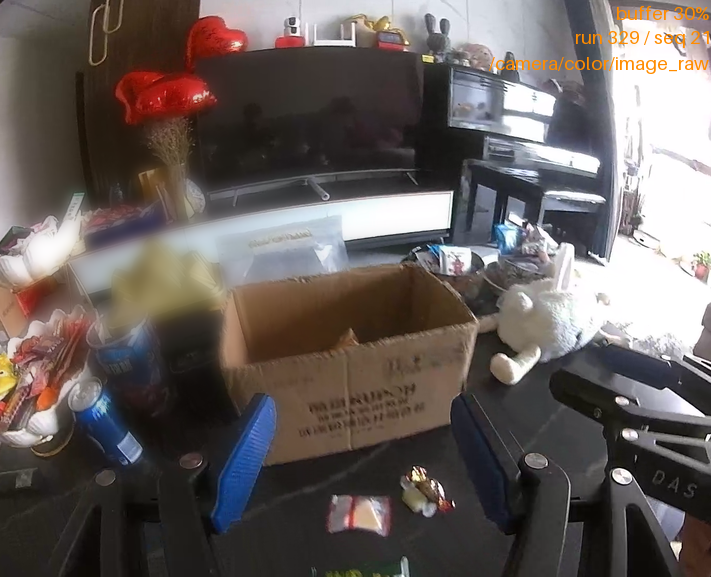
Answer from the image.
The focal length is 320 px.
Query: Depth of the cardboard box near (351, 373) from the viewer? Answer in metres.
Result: 0.26 m
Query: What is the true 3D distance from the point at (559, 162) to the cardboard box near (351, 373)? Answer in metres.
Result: 1.95 m
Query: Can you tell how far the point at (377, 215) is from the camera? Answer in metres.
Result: 1.48 m
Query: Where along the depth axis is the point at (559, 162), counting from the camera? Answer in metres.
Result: 1.52 m
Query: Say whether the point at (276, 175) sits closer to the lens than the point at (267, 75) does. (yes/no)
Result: no
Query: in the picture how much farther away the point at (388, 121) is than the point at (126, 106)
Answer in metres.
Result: 0.53 m
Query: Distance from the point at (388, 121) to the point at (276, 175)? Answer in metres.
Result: 0.66 m
